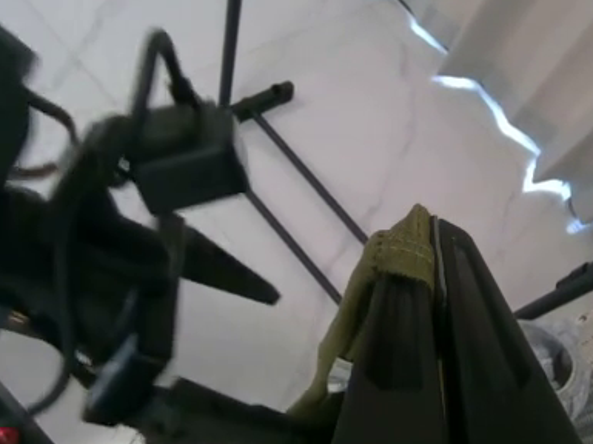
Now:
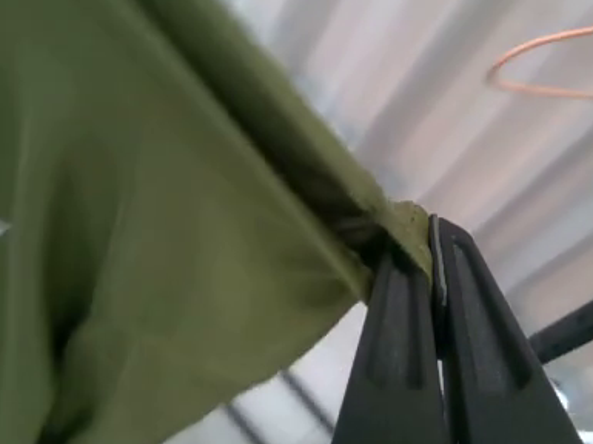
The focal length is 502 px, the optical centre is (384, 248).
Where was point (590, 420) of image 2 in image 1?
out of view
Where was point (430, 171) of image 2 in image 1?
[544, 61]
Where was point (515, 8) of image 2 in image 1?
out of view
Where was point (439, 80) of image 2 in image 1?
out of view
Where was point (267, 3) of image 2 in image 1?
out of view
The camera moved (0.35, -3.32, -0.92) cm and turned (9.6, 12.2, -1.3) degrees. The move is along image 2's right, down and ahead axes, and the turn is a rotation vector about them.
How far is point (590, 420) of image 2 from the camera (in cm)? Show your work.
In image 1: out of view, so can't triangulate
Estimated depth ≈ 151.0 cm
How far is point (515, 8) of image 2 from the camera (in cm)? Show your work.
In image 1: out of view, so can't triangulate
Estimated depth ≈ 113.6 cm
